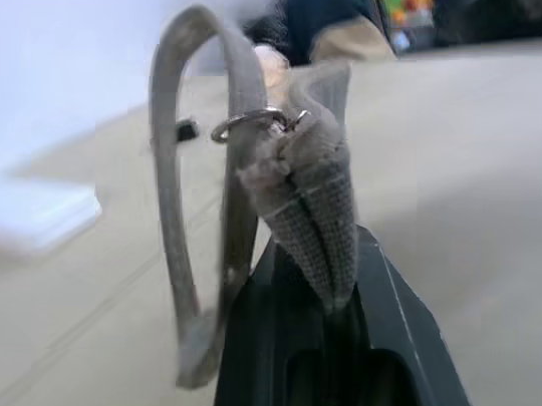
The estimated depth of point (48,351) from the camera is 24.0 centimeters.
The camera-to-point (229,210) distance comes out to 7.5 centimeters.
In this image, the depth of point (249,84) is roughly 7.6 centimeters.
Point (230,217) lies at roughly 7.5 centimeters from the camera.
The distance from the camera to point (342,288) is 6.2 centimeters.
